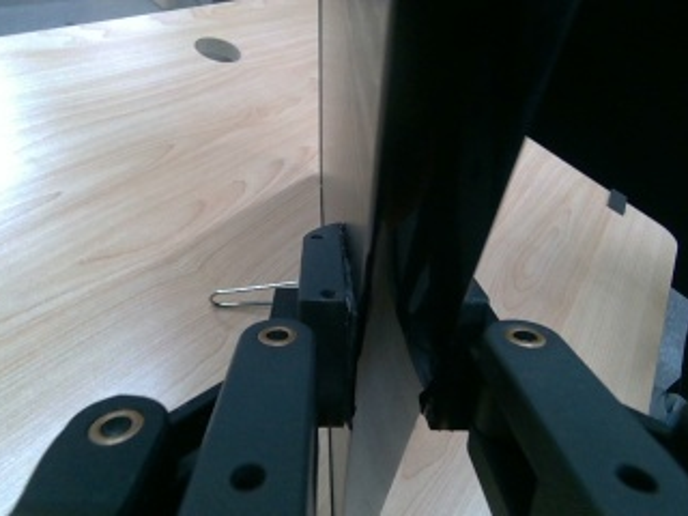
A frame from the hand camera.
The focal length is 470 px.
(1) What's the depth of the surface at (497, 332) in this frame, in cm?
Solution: 7.7
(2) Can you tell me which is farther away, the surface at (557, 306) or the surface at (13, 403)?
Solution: surface at (557, 306)
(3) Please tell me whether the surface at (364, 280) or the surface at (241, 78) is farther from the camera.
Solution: surface at (241, 78)
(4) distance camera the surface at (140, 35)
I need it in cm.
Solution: 46.1
